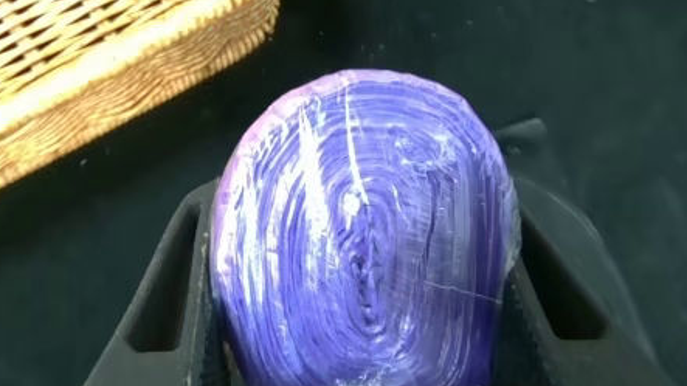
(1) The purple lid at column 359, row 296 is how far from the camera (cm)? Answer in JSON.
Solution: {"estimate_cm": 8.0}
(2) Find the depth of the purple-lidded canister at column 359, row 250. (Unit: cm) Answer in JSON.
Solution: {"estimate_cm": 8.0}
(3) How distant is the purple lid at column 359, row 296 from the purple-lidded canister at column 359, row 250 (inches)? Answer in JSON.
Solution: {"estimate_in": 0.3}
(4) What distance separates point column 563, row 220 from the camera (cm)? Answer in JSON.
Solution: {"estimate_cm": 22.1}
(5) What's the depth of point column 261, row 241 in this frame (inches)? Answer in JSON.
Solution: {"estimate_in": 3.3}
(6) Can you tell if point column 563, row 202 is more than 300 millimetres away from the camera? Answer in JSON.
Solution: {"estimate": false}
